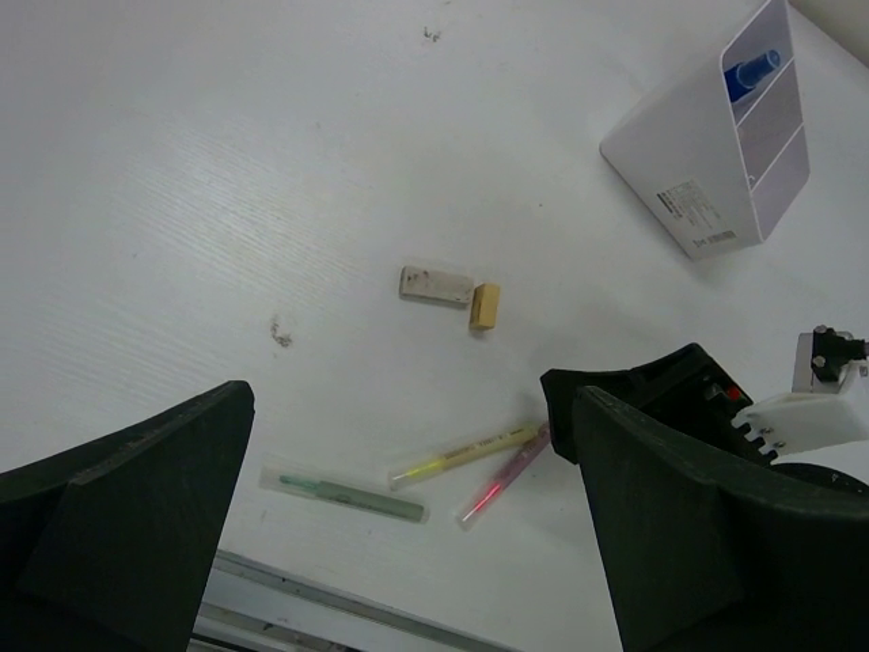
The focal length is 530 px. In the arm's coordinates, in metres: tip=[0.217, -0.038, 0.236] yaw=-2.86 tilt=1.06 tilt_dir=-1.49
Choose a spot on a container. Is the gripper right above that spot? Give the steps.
Container: pixel (713, 163)
Where the gripper would land: (310, 405)
Offset right in the image ≈ 0.280 m
Offset up in the image ≈ 0.179 m
Image right, in the arm's axes = (cos(yaw), sin(yaw)) = (cos(-2.86), sin(-2.86)) = (-0.961, -0.278)
Image up, in the arm's axes = (-sin(yaw), cos(yaw)) = (0.278, -0.961)
Move = offset right × image right + offset up × image up = 0.280 × (-0.961, -0.278) + 0.179 × (0.278, -0.961) = (-0.219, -0.250) m
New position = tip + move = (0.217, -0.038) + (-0.219, -0.250) = (-0.002, -0.288) m
Distance to move = √((-0.219)² + (-0.250)²) = 0.332 m
Lined up (within 0.02 m)? 0.332 ≥ 0.02, so no
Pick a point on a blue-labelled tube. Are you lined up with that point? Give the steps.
Blue-labelled tube: pixel (751, 68)
Where the gripper would land: (310, 405)
Offset right in the image ≈ 0.281 m
Offset up in the image ≈ 0.232 m
Image right, in the arm's axes = (cos(yaw), sin(yaw)) = (cos(-2.86), sin(-2.86)) = (-0.961, -0.278)
Image up, in the arm's axes = (-sin(yaw), cos(yaw)) = (0.278, -0.961)
Move = offset right × image right + offset up × image up = 0.281 × (-0.961, -0.278) + 0.232 × (0.278, -0.961) = (-0.206, -0.301) m
New position = tip + move = (0.217, -0.038) + (-0.206, -0.301) = (0.011, -0.339) m
Distance to move = √((-0.206)² + (-0.301)²) = 0.365 m
Lined up (within 0.02 m)? 0.365 ≥ 0.02, so no
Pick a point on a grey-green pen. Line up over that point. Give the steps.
Grey-green pen: pixel (346, 492)
Where the gripper would land: (310, 405)
Offset right in the image ≈ 0.027 m
Offset up in the image ≈ -0.059 m
Image right, in the arm's axes = (cos(yaw), sin(yaw)) = (cos(-2.86), sin(-2.86)) = (-0.961, -0.278)
Image up, in the arm's axes = (-sin(yaw), cos(yaw)) = (0.278, -0.961)
Move = offset right × image right + offset up × image up = 0.027 × (-0.961, -0.278) + (-0.059) × (0.278, -0.961) = (-0.042, 0.049) m
New position = tip + move = (0.217, -0.038) + (-0.042, 0.049) = (0.175, 0.011) m
Distance to move = √((-0.042)² + 0.049²) = 0.065 m
Lined up to begin with (within 0.02 m)? 0.065 ≥ 0.02, so no
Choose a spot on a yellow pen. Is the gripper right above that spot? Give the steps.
Yellow pen: pixel (466, 454)
Where the gripper would land: (310, 405)
Offset right in the image ≈ 0.113 m
Offset up in the image ≈ -0.035 m
Image right, in the arm's axes = (cos(yaw), sin(yaw)) = (cos(-2.86), sin(-2.86)) = (-0.961, -0.278)
Image up, in the arm's axes = (-sin(yaw), cos(yaw)) = (0.278, -0.961)
Move = offset right × image right + offset up × image up = 0.113 × (-0.961, -0.278) + (-0.035) × (0.278, -0.961) = (-0.118, 0.002) m
New position = tip + move = (0.217, -0.038) + (-0.118, 0.002) = (0.099, -0.036) m
Distance to move = √((-0.118)² + 0.002²) = 0.118 m
Lined up (within 0.02 m)? 0.118 ≥ 0.02, so no
